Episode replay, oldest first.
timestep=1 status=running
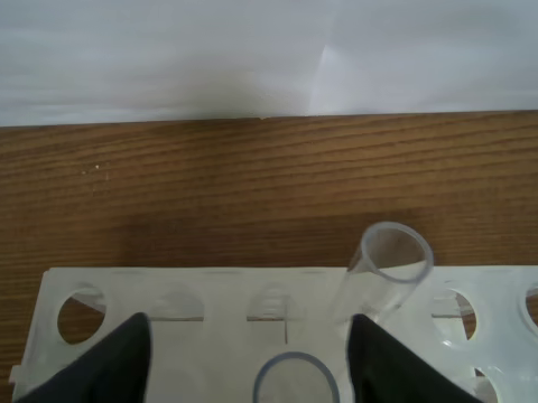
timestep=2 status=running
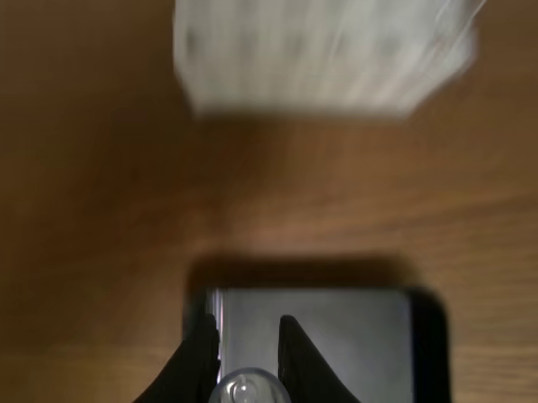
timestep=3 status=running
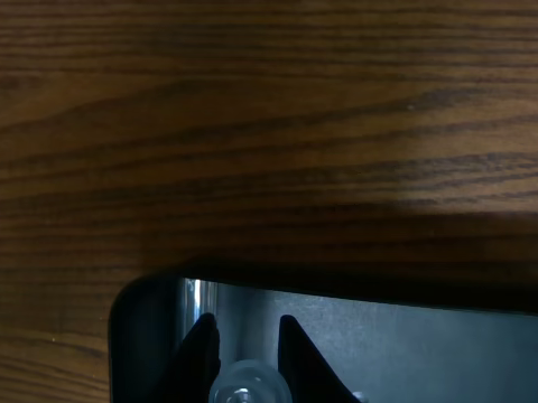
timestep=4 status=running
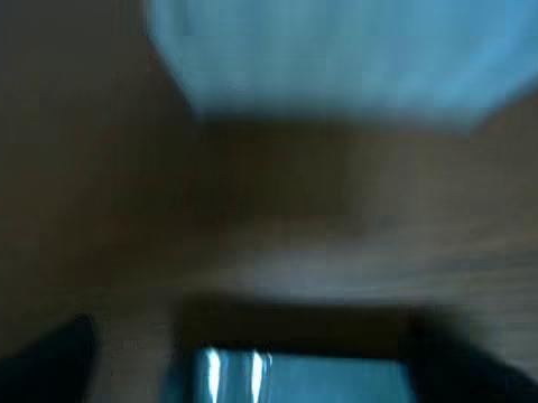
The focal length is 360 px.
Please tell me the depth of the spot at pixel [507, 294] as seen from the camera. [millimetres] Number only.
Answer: 236
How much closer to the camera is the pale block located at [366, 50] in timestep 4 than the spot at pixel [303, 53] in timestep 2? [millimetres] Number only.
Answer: 44
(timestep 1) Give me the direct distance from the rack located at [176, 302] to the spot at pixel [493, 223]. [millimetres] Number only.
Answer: 213
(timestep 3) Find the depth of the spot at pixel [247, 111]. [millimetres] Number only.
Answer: 149
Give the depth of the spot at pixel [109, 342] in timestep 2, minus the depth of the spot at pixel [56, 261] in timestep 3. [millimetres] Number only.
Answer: 117
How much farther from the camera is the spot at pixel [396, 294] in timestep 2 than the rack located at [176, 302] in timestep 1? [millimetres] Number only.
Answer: 176
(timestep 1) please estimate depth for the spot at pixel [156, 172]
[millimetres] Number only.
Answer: 242
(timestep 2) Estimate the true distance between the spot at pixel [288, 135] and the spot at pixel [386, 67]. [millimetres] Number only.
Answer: 91
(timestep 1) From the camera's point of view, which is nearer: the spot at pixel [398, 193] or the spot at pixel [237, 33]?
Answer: spot at pixel [237, 33]
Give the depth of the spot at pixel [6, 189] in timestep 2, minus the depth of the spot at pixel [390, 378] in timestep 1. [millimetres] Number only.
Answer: 224
